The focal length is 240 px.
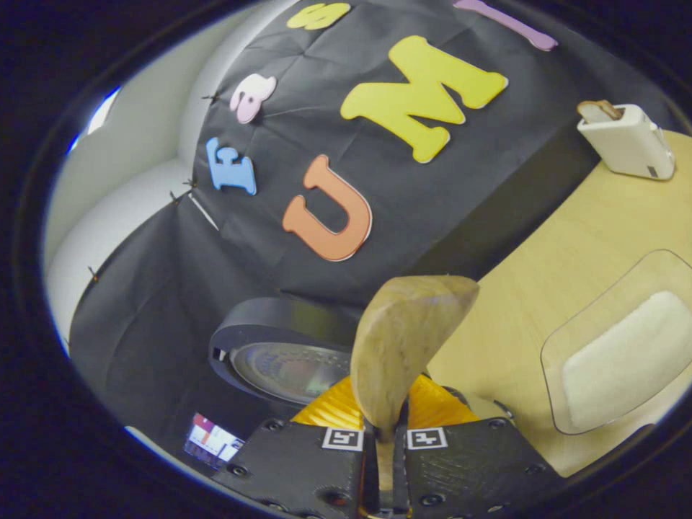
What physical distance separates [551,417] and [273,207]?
3.220 feet

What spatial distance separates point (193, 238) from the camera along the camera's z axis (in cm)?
91.6

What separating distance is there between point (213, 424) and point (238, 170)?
1.259 m

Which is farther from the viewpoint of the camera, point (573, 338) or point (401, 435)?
point (573, 338)

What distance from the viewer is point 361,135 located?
0.566 metres

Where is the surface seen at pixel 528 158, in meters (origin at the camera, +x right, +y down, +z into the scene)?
(0.417, -0.292, 0.394)

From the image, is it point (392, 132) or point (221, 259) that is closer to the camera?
point (392, 132)

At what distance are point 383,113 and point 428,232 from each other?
1.288ft

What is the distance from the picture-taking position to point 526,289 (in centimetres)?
40.7

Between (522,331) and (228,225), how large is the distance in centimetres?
109.8

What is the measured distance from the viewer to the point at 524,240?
1.709ft

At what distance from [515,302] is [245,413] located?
3.695 ft

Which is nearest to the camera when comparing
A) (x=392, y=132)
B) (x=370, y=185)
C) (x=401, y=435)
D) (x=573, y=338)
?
(x=401, y=435)

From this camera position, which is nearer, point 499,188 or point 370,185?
point 499,188

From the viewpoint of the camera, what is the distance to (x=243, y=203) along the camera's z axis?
880 mm

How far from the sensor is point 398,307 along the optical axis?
6.9 cm

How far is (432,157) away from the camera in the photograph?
518mm

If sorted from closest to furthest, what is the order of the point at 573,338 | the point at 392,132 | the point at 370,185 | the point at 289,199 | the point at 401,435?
the point at 401,435 → the point at 573,338 → the point at 392,132 → the point at 370,185 → the point at 289,199

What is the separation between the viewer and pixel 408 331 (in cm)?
7.0

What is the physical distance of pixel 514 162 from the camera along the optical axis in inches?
16.52

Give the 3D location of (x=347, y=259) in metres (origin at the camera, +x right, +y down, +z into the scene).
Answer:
(0.006, -0.001, 0.793)

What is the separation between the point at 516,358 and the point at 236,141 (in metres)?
1.128

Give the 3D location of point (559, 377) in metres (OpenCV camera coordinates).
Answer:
(0.312, 0.193, 0.198)
